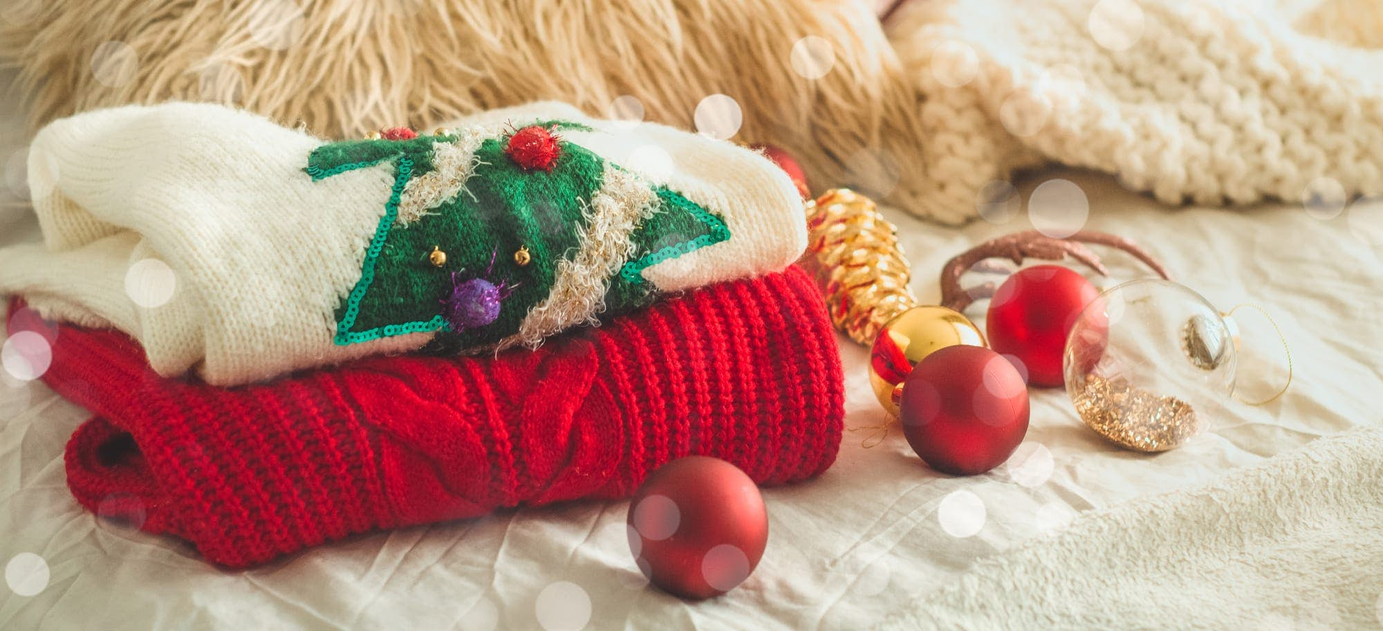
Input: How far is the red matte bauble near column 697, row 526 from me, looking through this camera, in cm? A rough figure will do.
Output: About 47 centimetres.
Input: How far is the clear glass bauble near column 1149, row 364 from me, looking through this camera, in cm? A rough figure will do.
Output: About 59 centimetres.
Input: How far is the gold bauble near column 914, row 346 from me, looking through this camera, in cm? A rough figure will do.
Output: About 61 centimetres.
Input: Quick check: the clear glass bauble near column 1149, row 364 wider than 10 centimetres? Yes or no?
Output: No.
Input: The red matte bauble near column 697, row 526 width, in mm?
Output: About 55 millimetres.
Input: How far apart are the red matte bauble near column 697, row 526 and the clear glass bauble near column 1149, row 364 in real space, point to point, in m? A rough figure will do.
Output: About 0.25 metres.
